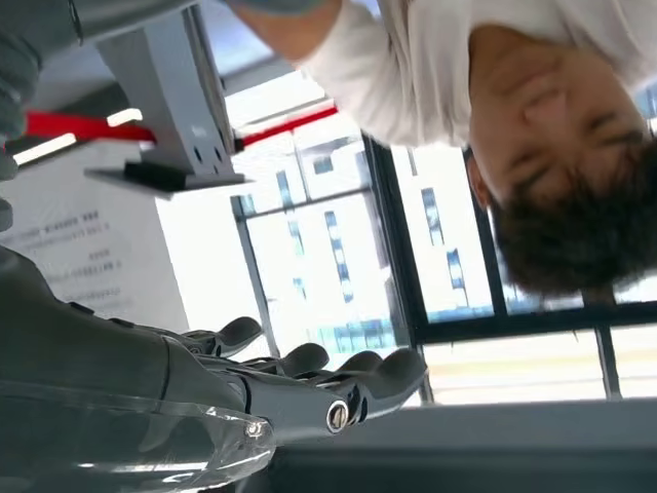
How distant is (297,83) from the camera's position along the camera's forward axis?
125.84 inches

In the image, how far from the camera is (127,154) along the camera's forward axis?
273.8 centimetres

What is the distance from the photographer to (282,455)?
3.079 meters

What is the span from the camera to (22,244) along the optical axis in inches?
121.95

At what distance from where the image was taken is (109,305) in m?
2.897

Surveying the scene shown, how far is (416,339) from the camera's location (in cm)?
292.0

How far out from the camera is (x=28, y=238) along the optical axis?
10.076 feet
